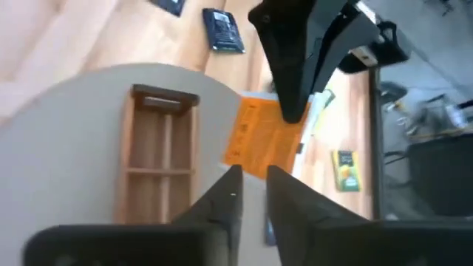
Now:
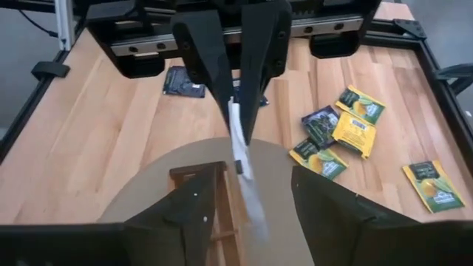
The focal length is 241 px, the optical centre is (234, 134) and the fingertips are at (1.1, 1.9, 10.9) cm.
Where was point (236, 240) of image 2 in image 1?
[191, 181]
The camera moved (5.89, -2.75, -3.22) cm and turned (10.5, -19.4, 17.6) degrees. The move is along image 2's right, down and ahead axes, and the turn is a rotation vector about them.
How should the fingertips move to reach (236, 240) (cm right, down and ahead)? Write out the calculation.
In image 1: (191, 181)
Lens distortion: small
Corrected for the turn = (191, 181) rotated by (-10.5, 19.4, -17.6) degrees = (297, 228)
Shift in x = 297 - 236 = 61 px
Pixels from centre = 297 - 234 = 63 px
Depth = (focal length * move right - pixels from centre * move ahead) / shift = (241 * 5.89 - 63 * (-3.22)) / 61 = (1419.49 - (-202.86)) / 61 = 1622.35 / 61 = 26.6 cm
Right of the camera = (x - centre x) * depth / focal length = (236 - 234) * 26.6 / 241 = 0.2 cm
Down from the camera = (y - centre y) * depth / focal length = (240 - 134) * 26.6 / 241 = 11.7 cm
From the fingertips = (right, down, depth) - fingertips = (0.2, 11.7, 26.6) - (1.1, 1.9, 10.9) = (-0.9, 9.8, 15.7) cm
Is that point where the fingertips would close? no
